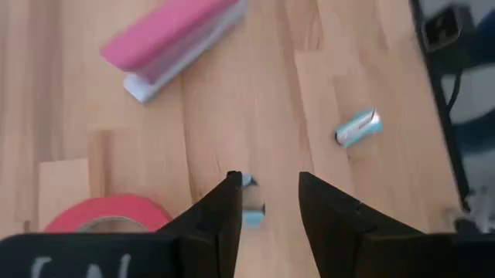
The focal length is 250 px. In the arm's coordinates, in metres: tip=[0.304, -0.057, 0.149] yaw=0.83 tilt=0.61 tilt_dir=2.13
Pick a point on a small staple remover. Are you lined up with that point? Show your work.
Small staple remover: pixel (253, 219)
Spot straight below the gripper: (232, 194)
Gap right in the picture ≈ 0.017 m
Gap up in the picture ≈ -0.024 m
Picture right, in the arm's axes = (cos(yaw), sin(yaw)) = (cos(0.83), sin(0.83)) = (0.675, 0.738)
Picture up, in the arm's axes = (-sin(yaw), cos(yaw)) = (-0.738, 0.675)
Move = gap right × picture right + gap up × picture up = 0.017 × (0.675, 0.738) + (-0.024) × (-0.738, 0.675) = (0.029, -0.004) m
Goal = tip + move = (0.304, -0.057) + (0.029, -0.004) = (0.333, -0.061) m
Length of the move = √(0.029² + (-0.004)²) = 0.029 m
Lined up (within 0.02 m)? 0.029 ≥ 0.02, so no
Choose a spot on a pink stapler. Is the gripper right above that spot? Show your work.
Pink stapler: pixel (172, 44)
Spot straight below the gripper: (232, 194)
Gap right in the picture ≈ -0.062 m
Gap up in the picture ≈ 0.124 m
Picture right, in the arm's axes = (cos(yaw), sin(yaw)) = (cos(0.83), sin(0.83)) = (0.675, 0.738)
Picture up, in the arm's axes = (-sin(yaw), cos(yaw)) = (-0.738, 0.675)
Move = gap right × picture right + gap up × picture up = -0.062 × (0.675, 0.738) + 0.124 × (-0.738, 0.675) = (-0.133, 0.038) m
Goal = tip + move = (0.304, -0.057) + (-0.133, 0.038) = (0.171, -0.019) m
Length of the move = √((-0.133)² + 0.038²) = 0.138 m
Lined up (within 0.02 m)? 0.138 ≥ 0.02, so no
